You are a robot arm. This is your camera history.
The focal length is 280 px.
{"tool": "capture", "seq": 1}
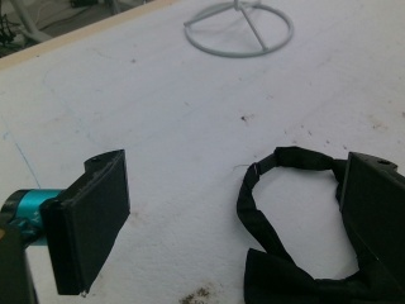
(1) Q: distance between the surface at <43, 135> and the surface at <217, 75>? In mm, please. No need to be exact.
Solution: 178 millimetres
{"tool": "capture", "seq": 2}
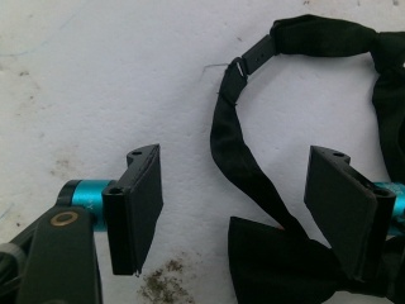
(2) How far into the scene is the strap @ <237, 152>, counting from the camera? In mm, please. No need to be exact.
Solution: 110 millimetres
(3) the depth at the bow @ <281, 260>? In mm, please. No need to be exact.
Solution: 101 millimetres
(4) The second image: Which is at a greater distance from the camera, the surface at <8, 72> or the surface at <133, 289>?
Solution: The surface at <8, 72>
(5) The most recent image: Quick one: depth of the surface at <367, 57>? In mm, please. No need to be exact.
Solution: 124 millimetres
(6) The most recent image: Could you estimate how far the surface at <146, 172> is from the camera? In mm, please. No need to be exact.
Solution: 83 millimetres
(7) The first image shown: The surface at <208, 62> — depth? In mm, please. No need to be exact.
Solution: 309 millimetres
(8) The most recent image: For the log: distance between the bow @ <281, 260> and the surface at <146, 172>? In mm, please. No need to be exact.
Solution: 60 millimetres
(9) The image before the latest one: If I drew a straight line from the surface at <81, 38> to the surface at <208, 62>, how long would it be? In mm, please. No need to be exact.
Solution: 177 millimetres
